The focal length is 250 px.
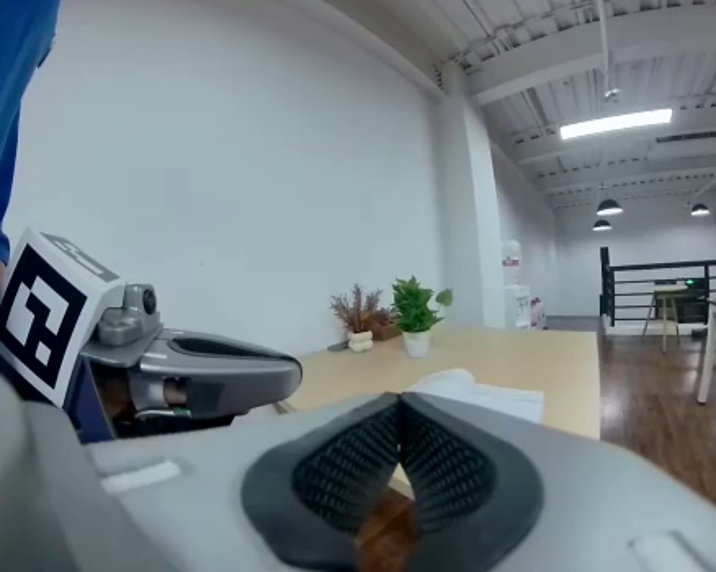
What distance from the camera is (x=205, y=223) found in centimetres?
82.1

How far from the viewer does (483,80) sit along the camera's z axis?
160.1 centimetres

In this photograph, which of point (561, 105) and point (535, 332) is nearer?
point (535, 332)

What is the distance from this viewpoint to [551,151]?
258.3 centimetres

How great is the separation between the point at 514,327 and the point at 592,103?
2.886 meters

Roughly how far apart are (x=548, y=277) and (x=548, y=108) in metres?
3.419

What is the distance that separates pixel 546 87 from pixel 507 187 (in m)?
1.447

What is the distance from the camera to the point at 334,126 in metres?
1.152

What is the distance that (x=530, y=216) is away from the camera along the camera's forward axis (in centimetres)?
357.9

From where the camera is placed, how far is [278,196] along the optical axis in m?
0.994

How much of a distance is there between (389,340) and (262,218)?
76.6cm

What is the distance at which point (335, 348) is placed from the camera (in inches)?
42.51

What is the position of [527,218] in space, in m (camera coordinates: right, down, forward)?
(2.817, -1.136, 3.437)

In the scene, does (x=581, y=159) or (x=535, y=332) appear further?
(x=581, y=159)

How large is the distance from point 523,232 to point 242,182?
3.861 meters

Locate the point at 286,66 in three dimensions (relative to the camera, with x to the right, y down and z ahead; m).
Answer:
(-0.393, -1.056, 0.952)

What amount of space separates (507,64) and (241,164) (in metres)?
2.262

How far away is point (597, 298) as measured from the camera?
3.656 meters

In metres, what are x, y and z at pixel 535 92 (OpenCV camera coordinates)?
(1.872, -2.150, 1.803)

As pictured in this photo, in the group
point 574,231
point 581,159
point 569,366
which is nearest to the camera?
point 569,366

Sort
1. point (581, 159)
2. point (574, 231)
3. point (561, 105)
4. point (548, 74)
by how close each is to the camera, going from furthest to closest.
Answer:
point (574, 231), point (581, 159), point (561, 105), point (548, 74)

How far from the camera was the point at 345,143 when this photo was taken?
1.199 m

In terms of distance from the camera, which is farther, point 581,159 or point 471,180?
point 581,159
